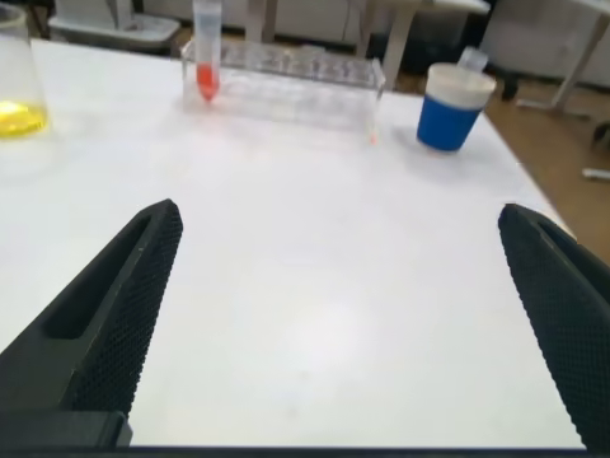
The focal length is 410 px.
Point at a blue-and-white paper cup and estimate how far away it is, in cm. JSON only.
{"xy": [460, 88], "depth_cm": 45.8}
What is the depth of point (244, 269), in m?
0.323
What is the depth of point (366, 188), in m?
0.437
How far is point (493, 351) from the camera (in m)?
0.295
